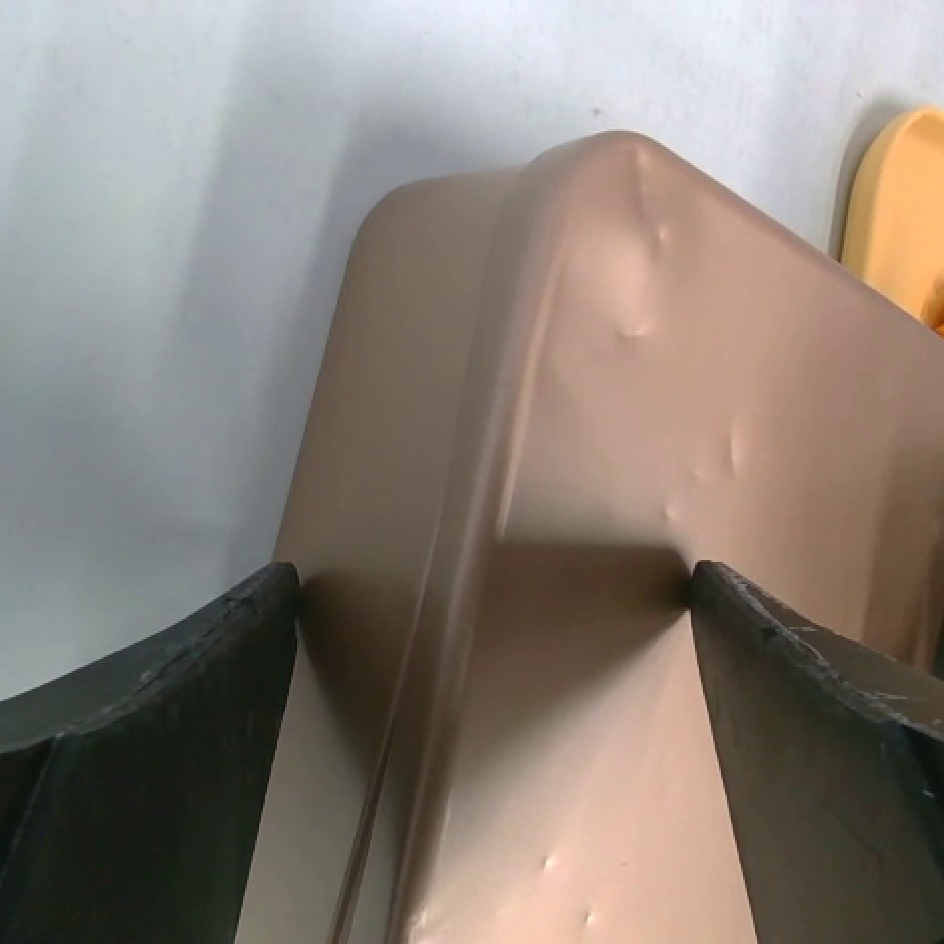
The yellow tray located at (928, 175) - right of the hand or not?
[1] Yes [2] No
1
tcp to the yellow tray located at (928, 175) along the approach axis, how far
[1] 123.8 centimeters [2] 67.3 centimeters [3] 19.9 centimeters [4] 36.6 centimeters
3
